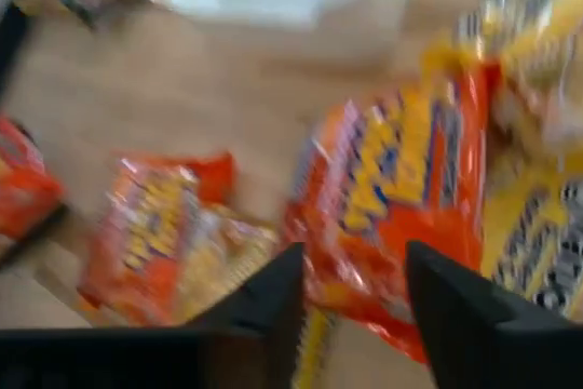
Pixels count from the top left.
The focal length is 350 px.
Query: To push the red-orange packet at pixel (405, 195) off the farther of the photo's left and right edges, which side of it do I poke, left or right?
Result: right
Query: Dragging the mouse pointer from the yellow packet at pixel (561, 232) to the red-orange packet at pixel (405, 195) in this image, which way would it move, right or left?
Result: left
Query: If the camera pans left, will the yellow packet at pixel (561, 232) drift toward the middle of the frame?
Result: no
